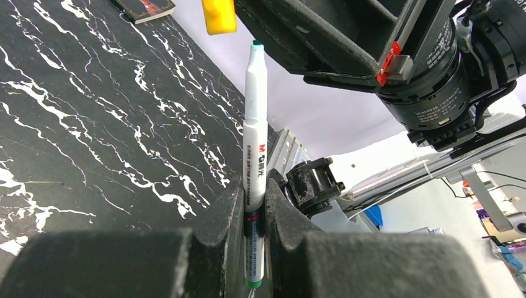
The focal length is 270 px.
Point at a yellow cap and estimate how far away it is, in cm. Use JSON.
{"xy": [219, 12], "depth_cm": 9.0}
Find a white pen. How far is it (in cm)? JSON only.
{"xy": [254, 124], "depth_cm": 10.3}
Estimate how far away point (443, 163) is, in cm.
59.8
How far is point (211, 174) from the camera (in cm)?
45.8
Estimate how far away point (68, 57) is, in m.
0.368
